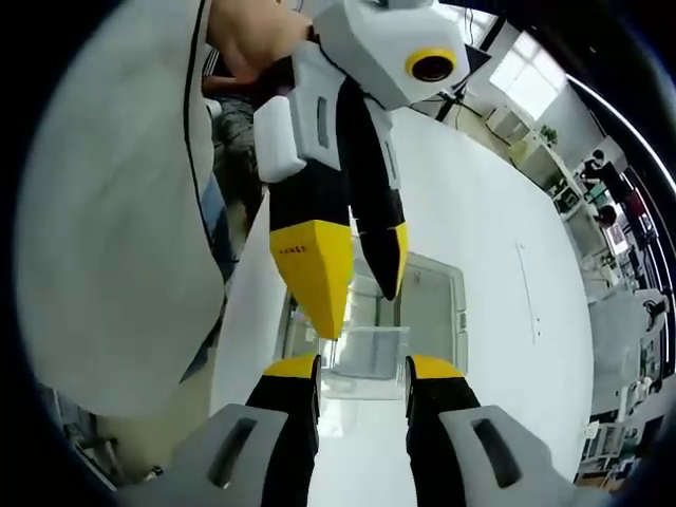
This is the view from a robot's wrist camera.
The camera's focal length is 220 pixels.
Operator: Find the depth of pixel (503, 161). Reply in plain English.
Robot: Depth: 734 mm.
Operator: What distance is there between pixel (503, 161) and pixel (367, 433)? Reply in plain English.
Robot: 1024 mm or so.
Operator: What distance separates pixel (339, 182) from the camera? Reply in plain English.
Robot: Roughly 79 mm.
